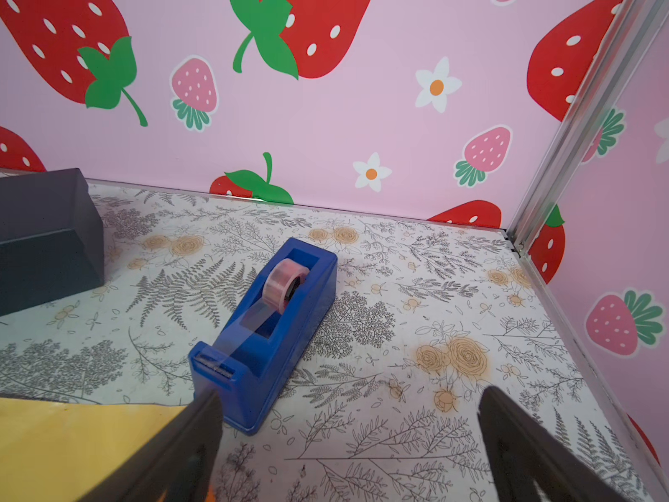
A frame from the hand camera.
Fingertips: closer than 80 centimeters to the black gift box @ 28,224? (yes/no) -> yes
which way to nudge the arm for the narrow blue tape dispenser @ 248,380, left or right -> left
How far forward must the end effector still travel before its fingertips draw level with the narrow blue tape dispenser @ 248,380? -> 76 millimeters
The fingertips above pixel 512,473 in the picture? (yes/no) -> yes
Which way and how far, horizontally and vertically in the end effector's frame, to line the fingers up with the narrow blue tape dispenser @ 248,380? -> left 70 millimeters, down 81 millimeters
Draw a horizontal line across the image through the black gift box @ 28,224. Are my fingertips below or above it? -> below
